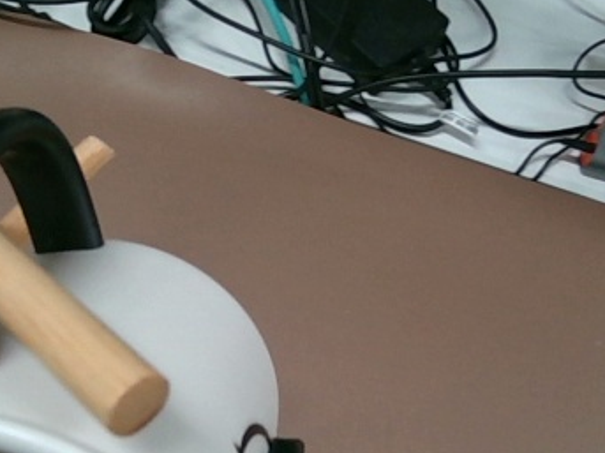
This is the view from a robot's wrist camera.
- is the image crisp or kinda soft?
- It's a bit soft and grainy, with fine detail smeared.
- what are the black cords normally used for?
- Carrying power or data
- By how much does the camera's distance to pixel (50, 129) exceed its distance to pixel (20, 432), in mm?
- 35 millimetres
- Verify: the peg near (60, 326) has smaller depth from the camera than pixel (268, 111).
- yes
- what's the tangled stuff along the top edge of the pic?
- It's a bunch of cables, mostly black.
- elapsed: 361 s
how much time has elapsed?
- 361 s
